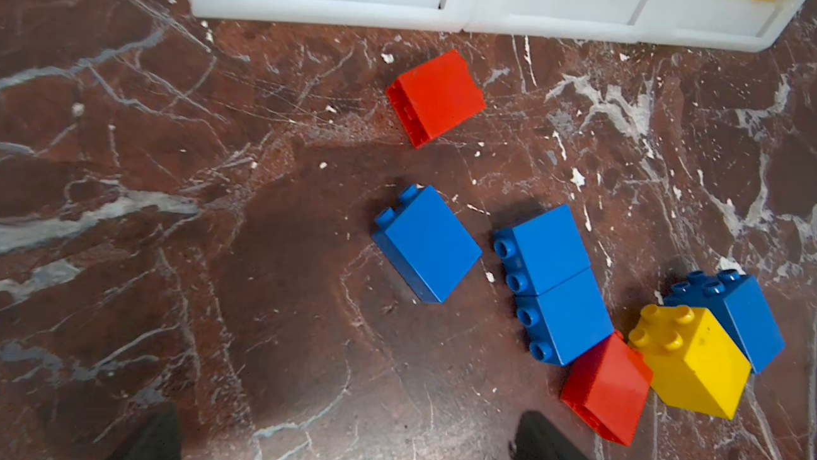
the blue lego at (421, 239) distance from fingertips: 10.2 centimetres
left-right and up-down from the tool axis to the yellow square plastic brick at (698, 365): right 17.1 centimetres / down 7.3 centimetres
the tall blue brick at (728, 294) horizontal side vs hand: right
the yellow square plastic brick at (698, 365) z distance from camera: 20.5 centimetres
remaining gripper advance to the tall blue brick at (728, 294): 11.2 centimetres
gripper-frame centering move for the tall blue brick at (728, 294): right 20.1 centimetres / down 5.6 centimetres
